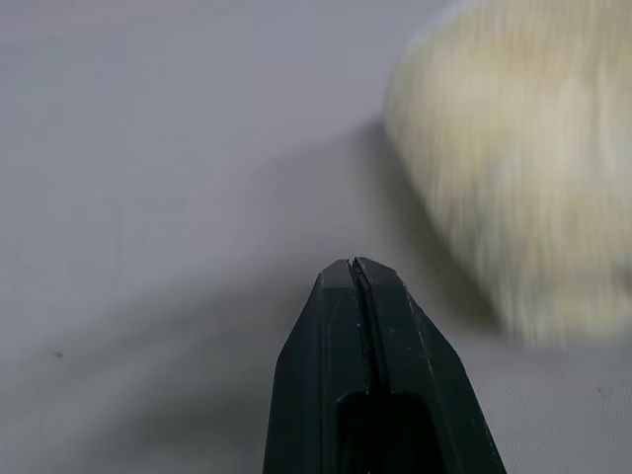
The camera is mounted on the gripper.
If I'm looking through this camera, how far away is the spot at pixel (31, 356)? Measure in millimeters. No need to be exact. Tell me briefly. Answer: 118 millimetres or so.
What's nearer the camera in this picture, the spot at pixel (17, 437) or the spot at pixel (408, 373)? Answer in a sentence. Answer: The spot at pixel (408, 373) is the nearer one.
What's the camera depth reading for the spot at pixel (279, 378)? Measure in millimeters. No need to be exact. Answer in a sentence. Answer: The spot at pixel (279, 378) sits about 62 millimetres away.
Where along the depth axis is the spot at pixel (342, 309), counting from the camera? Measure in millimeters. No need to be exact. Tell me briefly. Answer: Roughly 71 millimetres.
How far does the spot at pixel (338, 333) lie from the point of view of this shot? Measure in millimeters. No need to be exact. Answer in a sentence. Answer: The depth is 66 millimetres.
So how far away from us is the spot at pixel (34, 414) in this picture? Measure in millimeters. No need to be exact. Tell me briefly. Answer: About 106 millimetres from the camera.
